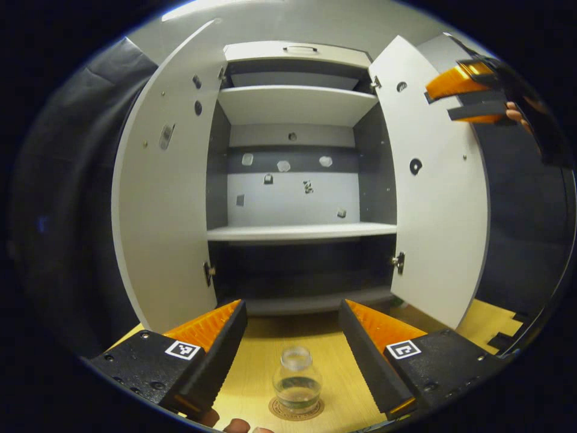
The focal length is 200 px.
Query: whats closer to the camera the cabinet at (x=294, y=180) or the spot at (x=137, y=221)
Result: The spot at (x=137, y=221)
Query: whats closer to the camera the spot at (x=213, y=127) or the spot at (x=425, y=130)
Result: The spot at (x=425, y=130)
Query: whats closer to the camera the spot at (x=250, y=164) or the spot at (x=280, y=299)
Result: The spot at (x=280, y=299)
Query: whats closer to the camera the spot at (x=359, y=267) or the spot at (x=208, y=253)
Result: The spot at (x=208, y=253)
